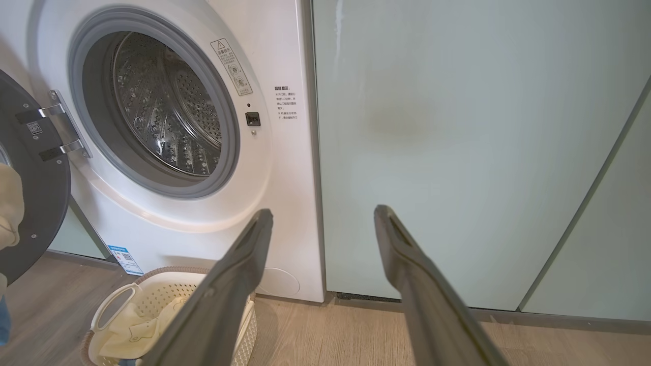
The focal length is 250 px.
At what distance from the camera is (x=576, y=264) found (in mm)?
438

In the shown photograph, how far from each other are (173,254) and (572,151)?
818mm

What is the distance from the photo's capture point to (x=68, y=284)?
0.73m

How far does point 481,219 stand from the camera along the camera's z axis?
0.42m

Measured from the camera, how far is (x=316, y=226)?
1.589ft

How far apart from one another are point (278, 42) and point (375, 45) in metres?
0.12

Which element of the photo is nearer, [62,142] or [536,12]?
[536,12]

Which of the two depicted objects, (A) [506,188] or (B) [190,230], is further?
(B) [190,230]

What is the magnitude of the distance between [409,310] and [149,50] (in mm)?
617

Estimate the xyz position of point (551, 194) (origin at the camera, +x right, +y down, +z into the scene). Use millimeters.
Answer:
(353, 17, 376)

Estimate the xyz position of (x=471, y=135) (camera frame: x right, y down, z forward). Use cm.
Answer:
(20.7, -6.9, 34.8)

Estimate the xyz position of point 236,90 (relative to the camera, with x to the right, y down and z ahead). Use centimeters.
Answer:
(-14.0, -14.6, 38.4)

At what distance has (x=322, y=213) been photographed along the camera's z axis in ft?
1.57

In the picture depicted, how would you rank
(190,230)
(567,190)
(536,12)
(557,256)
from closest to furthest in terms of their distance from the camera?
(536,12), (567,190), (557,256), (190,230)

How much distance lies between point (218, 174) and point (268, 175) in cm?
11.0

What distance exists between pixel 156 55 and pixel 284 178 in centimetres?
35.1

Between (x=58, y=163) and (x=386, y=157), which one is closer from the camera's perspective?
(x=386, y=157)

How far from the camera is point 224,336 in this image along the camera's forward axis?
0.06 m

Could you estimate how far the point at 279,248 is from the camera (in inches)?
21.06

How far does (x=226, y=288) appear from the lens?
6.8 cm

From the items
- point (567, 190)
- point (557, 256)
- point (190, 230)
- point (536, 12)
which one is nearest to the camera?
point (536, 12)

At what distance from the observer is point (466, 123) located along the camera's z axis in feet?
1.12

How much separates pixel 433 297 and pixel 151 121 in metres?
0.64
